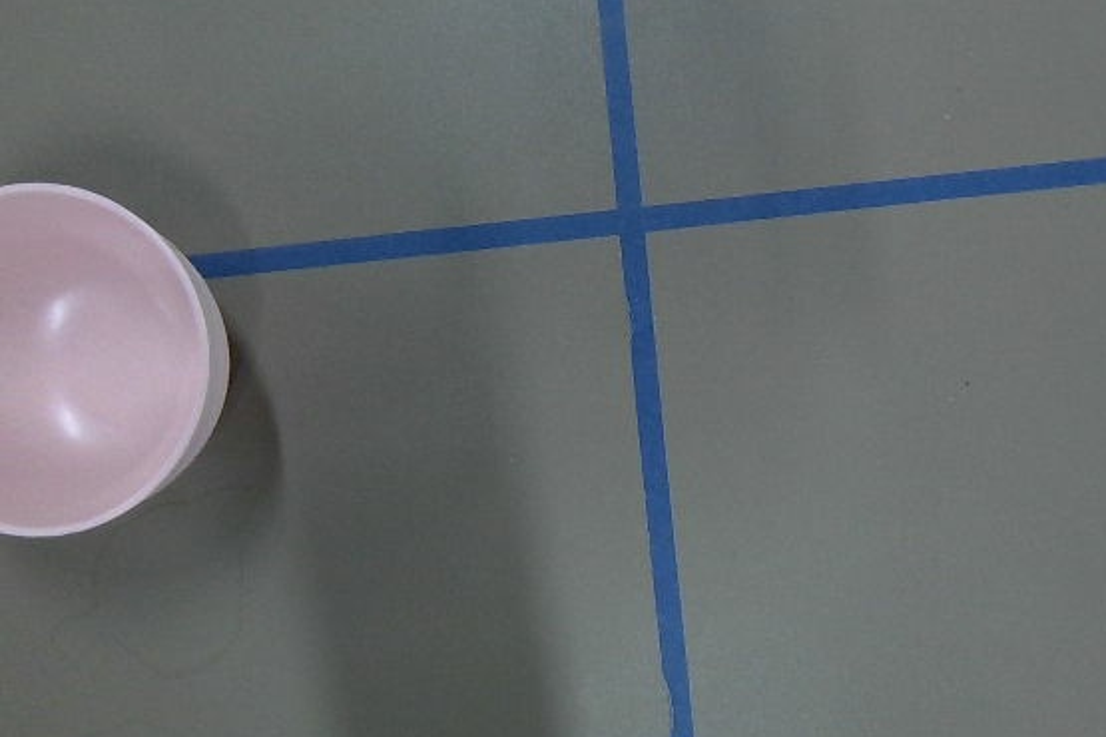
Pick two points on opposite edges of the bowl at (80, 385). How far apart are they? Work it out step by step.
Actual size: about 10.8 cm
Opposite edges: (115, 204), (115, 518)
Apparent size = 518 - 204 = 314 px
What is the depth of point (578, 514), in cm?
36.9
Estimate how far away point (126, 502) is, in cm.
31.4
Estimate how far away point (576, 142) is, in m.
0.367
